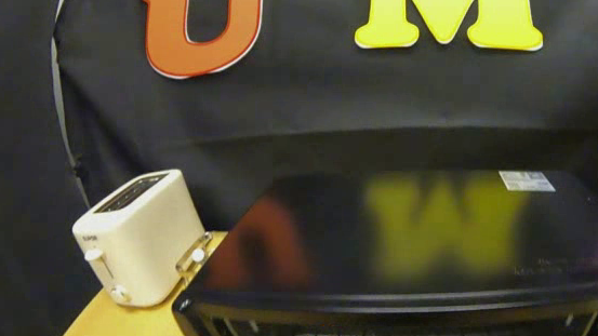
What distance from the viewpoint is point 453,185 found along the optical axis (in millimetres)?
270

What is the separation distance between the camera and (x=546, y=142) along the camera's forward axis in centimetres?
50.3

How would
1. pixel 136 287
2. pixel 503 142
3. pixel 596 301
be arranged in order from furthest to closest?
pixel 503 142
pixel 136 287
pixel 596 301

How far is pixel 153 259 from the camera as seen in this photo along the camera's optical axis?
45.9 cm

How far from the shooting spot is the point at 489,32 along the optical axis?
49.8 cm

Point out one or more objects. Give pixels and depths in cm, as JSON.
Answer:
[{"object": "black electric oven", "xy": [429, 268], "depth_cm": 16.8}]

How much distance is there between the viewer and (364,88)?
0.579 metres

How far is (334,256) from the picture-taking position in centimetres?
19.8

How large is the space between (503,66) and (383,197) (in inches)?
16.86

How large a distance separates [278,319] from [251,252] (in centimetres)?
6.6

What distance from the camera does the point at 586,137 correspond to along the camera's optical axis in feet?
1.556

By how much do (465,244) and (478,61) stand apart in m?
0.471

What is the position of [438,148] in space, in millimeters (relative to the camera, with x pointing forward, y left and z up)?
(567, -239, 43)

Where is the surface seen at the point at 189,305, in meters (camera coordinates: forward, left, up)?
(0.183, 0.071, -0.084)

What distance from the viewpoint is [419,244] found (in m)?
0.192

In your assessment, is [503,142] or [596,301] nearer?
[596,301]

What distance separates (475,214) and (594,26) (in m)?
0.564
